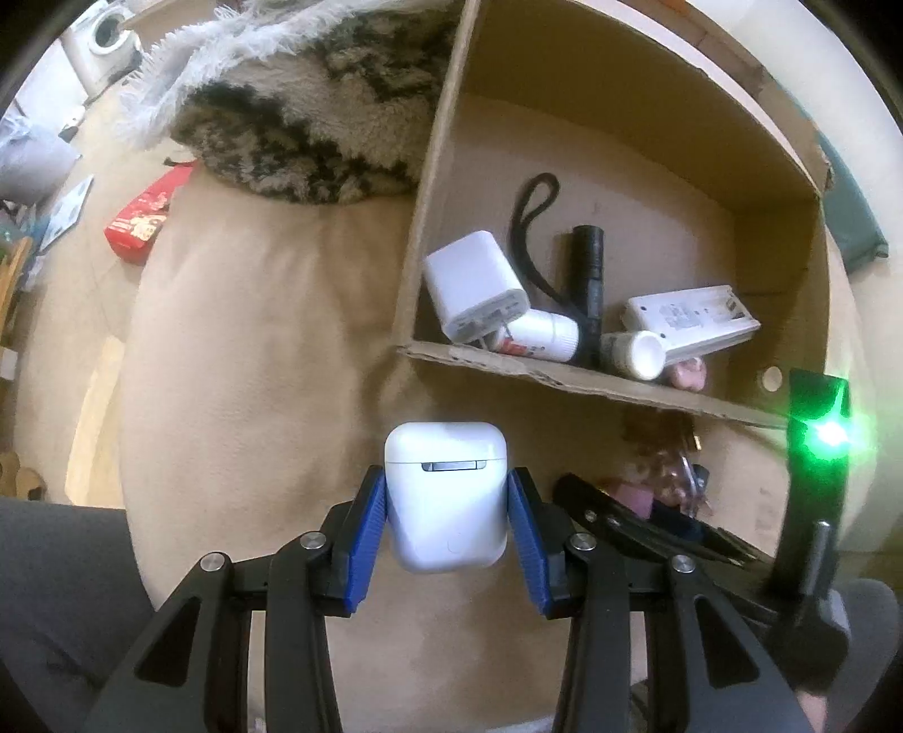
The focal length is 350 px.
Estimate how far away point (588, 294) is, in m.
0.184
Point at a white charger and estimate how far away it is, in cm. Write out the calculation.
Pixel: (478, 294)
Edges: (434, 306), (511, 267)
Size in the image = √((511 − 434)² + (306 − 267)²) = 86 px
Real size ≈ 4.0 cm
Distance = focal length × real size ÷ size in the image = 350 × 4.0 ÷ 86 = 16.3 cm
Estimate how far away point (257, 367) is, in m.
0.163
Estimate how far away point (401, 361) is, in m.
0.177
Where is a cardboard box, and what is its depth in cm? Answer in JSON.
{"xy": [656, 146], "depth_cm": 17.3}
